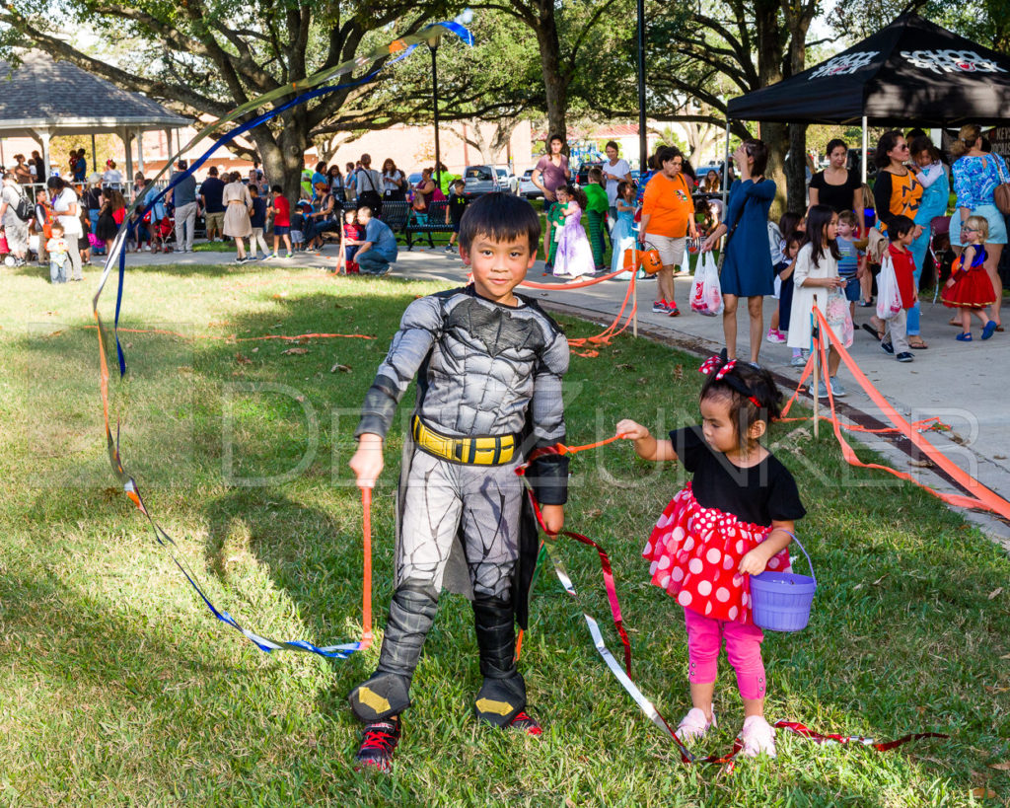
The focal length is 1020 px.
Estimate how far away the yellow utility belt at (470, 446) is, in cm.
315.4
